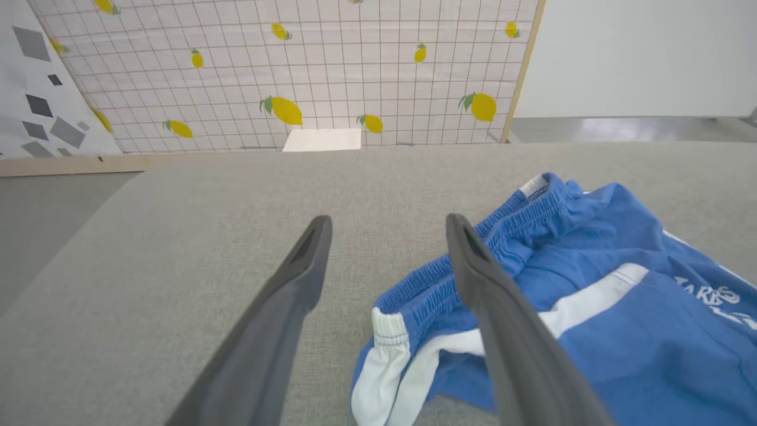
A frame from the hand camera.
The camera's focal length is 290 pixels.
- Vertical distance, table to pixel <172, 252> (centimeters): 0.0
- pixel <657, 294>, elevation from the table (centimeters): 2.9
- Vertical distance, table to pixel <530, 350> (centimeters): 14.0
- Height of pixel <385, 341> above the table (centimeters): 4.1
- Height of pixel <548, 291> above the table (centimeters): 2.4
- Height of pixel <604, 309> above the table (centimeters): 2.1
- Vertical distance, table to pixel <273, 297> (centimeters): 13.8
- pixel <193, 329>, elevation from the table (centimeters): 0.0
